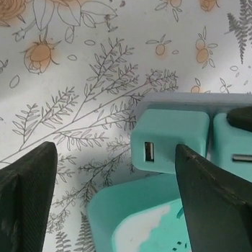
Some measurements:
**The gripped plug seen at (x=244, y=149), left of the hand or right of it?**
Right, I think.

